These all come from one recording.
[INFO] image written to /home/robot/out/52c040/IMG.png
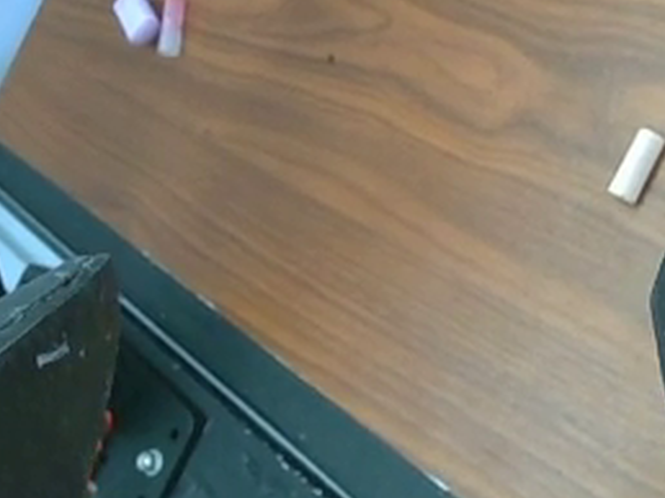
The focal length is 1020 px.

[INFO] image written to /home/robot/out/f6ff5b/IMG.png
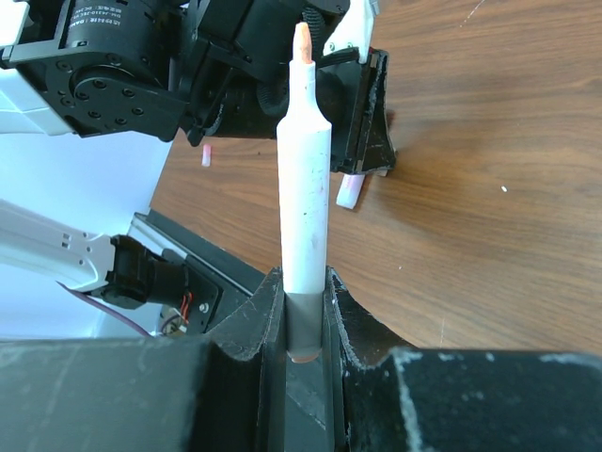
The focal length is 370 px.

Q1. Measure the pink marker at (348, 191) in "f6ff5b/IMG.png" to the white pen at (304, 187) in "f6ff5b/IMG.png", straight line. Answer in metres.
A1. 0.306

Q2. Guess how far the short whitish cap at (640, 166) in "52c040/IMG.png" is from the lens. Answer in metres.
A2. 0.410

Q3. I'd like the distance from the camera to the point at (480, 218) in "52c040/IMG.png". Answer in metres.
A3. 0.464

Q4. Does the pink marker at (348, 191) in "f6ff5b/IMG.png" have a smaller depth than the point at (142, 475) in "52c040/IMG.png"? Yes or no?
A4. Yes

